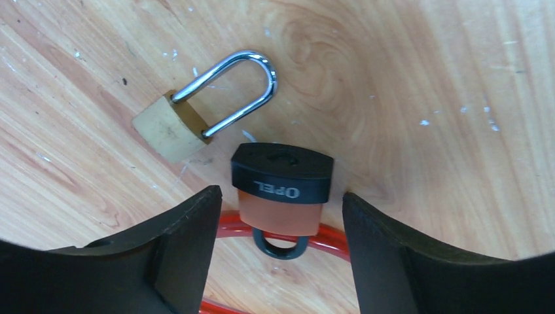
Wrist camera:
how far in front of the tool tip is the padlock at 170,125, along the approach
~0.013 metres.
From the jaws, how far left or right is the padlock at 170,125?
Left by 0.051 metres.
